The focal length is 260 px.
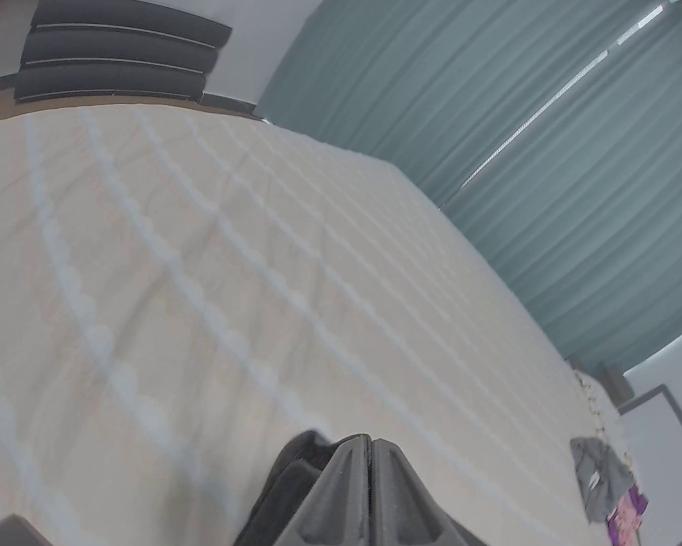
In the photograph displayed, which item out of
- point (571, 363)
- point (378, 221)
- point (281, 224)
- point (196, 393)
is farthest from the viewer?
point (571, 363)

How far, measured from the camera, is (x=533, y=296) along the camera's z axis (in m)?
1.33

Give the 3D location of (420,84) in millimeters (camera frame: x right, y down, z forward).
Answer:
(455, -1188, 1385)

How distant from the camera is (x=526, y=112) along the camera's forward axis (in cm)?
112.2

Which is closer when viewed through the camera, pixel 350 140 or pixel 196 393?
pixel 196 393

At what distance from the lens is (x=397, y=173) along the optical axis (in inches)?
45.09

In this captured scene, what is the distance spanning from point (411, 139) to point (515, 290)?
45.25 inches

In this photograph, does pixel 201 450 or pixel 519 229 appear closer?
pixel 201 450

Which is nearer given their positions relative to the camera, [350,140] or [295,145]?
[295,145]

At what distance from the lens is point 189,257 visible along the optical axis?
0.680 ft

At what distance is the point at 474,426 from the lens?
0.856 ft

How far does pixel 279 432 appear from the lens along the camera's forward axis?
0.15m

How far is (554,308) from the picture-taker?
50.31 inches

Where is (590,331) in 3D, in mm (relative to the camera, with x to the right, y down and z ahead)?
(1624, 324, 1176)

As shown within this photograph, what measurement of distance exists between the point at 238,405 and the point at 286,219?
0.793ft

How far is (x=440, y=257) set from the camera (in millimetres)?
638

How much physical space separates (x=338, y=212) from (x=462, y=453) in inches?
15.76

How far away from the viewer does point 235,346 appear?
0.587 ft

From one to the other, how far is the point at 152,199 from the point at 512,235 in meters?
1.62

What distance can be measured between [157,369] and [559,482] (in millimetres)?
631

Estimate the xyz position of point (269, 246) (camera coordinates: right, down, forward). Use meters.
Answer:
(-0.078, -0.029, 0.279)

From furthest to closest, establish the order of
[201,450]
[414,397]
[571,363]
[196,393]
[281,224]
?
[571,363], [281,224], [414,397], [196,393], [201,450]

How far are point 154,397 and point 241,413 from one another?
0.181ft
